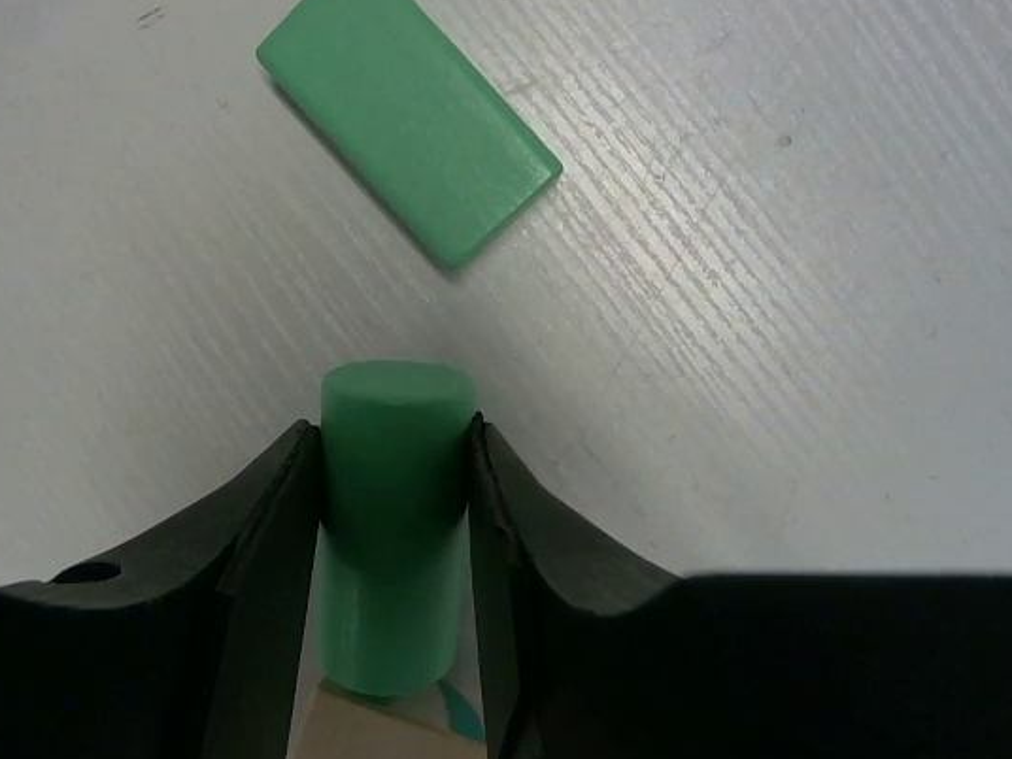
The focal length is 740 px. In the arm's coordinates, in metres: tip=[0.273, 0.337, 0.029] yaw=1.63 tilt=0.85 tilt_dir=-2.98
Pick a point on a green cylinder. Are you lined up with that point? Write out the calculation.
Green cylinder: pixel (395, 537)
Spot straight below the gripper: (396, 441)
Error right in the picture ≈ 0.002 m
Error up in the picture ≈ -0.015 m
Picture right, in the arm's axes = (cos(yaw), sin(yaw)) = (cos(1.63), sin(1.63)) = (-0.059, 0.998)
Picture up, in the arm's axes = (-sin(yaw), cos(yaw)) = (-0.998, -0.059)
Move = error right · picture right + error up · picture up = 0.002 · (-0.059, 0.998) + (-0.015) · (-0.998, -0.059) = (0.015, 0.003) m
Target = tip + move = (0.273, 0.337) + (0.015, 0.003) = (0.288, 0.340) m
Length of the move = √(0.015² + 0.003²) = 0.015 m
Lined up (within 0.02 m)? 0.015 < 0.02, so yes
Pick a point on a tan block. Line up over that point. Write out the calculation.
Tan block: pixel (361, 754)
Spot straight below the gripper: (396, 441)
Error right in the picture ≈ -0.006 m
Error up in the picture ≈ -0.061 m
Picture right, in the arm's axes = (cos(yaw), sin(yaw)) = (cos(1.63), sin(1.63)) = (-0.059, 0.998)
Picture up, in the arm's axes = (-sin(yaw), cos(yaw)) = (-0.998, -0.059)
Move = error right · picture right + error up · picture up = -0.006 · (-0.059, 0.998) + (-0.061) · (-0.998, -0.059) = (0.061, -0.002) m
Target = tip + move = (0.273, 0.337) + (0.061, -0.002) = (0.334, 0.335) m
Length of the move = √(0.061² + (-0.002)²) = 0.061 m
Already lined up (within 0.02 m)? 0.061 ≥ 0.02, so no
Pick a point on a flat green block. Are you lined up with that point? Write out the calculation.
Flat green block: pixel (408, 106)
Spot straight below the gripper: (396, 441)
Error right in the picture ≈ 0.002 m
Error up in the picture ≈ 0.065 m
Picture right, in the arm's axes = (cos(yaw), sin(yaw)) = (cos(1.63), sin(1.63)) = (-0.059, 0.998)
Picture up, in the arm's axes = (-sin(yaw), cos(yaw)) = (-0.998, -0.059)
Move = error right · picture right + error up · picture up = 0.002 · (-0.059, 0.998) + 0.065 · (-0.998, -0.059) = (-0.065, -0.002) m
Target = tip + move = (0.273, 0.337) + (-0.065, -0.002) = (0.208, 0.335) m
Length of the move = √((-0.065)² + (-0.002)²) = 0.065 m
Lined up (within 0.02 m)? 0.065 ≥ 0.02, so no
